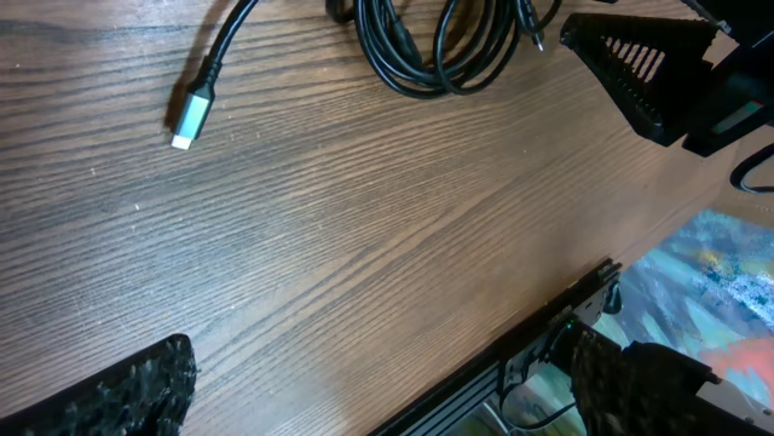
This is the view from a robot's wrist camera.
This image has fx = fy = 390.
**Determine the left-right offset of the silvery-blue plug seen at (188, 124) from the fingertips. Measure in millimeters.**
85 millimeters to the left to line up with the silvery-blue plug seen at (188, 124).

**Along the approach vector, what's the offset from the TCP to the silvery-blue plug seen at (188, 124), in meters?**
Roughly 0.097 meters ahead of the tips.

